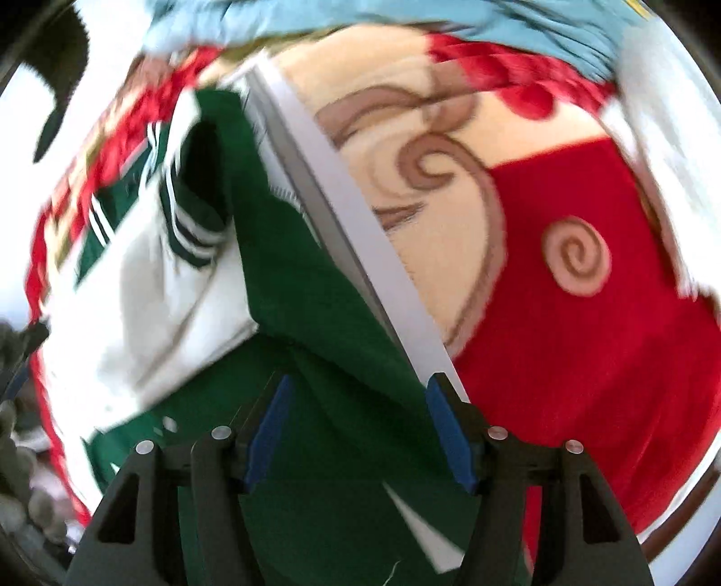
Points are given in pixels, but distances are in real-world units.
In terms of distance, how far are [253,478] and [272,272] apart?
0.117 meters

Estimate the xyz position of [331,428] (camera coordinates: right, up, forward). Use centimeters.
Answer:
(-1.6, -7.0, 14.5)

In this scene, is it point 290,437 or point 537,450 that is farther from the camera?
point 290,437

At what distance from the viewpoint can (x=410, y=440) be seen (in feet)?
0.450

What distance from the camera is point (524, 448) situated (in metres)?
0.065

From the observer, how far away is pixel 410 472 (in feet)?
0.438

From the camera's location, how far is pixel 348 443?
0.464 ft

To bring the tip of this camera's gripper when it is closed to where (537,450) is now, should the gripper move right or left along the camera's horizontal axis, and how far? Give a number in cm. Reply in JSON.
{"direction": "right", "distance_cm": 5.4}

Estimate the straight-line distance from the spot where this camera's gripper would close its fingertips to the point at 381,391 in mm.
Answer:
15

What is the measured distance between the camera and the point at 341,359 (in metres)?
0.142

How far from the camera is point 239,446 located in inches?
2.45

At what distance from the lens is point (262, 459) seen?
0.230ft

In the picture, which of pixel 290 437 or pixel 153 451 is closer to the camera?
pixel 153 451

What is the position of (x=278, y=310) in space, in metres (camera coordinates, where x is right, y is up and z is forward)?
(-0.045, -0.003, 0.149)

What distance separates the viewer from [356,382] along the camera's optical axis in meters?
0.146

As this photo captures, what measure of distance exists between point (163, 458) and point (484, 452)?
94mm

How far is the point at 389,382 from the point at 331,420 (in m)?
0.041

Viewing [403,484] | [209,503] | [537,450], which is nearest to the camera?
[209,503]

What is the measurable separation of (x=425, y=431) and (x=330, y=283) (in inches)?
3.84

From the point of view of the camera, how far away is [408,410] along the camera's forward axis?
0.137 m

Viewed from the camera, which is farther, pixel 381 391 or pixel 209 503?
pixel 381 391

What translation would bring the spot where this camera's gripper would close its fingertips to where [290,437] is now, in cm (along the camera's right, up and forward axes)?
(-4.2, -4.2, 1.7)

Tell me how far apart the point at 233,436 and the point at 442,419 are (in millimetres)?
69

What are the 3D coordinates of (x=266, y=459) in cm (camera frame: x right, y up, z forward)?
(-2.9, -4.8, 7.2)

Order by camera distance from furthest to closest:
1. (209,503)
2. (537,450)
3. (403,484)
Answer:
(403,484) → (537,450) → (209,503)
